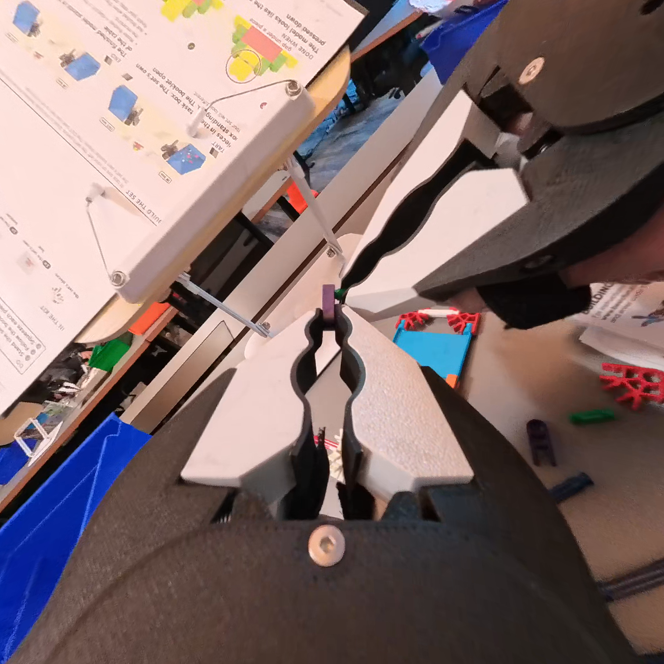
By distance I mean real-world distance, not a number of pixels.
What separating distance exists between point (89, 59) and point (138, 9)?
0.061 meters

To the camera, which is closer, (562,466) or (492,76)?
(492,76)

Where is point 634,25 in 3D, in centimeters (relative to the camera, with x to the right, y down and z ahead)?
(6.0, -6.1, 6.1)

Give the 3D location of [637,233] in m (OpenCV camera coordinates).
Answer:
(0.077, -0.025, 0.076)

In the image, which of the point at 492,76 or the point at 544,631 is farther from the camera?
the point at 492,76

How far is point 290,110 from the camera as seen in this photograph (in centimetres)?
22.5

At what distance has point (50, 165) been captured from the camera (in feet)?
0.832

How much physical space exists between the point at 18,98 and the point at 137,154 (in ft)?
0.415

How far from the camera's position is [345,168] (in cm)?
59.3

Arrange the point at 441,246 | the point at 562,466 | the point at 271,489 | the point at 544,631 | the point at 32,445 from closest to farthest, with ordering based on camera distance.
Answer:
the point at 544,631, the point at 271,489, the point at 441,246, the point at 562,466, the point at 32,445

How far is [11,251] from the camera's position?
248mm

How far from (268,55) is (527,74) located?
9.88 inches

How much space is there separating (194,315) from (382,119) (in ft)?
10.429

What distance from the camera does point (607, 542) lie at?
0.126 metres

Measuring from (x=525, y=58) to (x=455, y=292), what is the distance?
6.4cm

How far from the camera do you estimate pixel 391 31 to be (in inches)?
69.96

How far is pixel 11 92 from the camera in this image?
0.869ft

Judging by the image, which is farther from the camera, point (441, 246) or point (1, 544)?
point (1, 544)

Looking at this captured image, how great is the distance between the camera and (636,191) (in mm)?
59

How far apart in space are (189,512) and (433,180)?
123mm

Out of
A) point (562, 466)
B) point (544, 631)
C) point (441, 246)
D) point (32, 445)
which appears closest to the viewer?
point (544, 631)

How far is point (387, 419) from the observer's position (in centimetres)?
7.6

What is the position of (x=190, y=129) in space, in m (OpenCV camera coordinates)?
(-0.113, -0.160, 0.240)
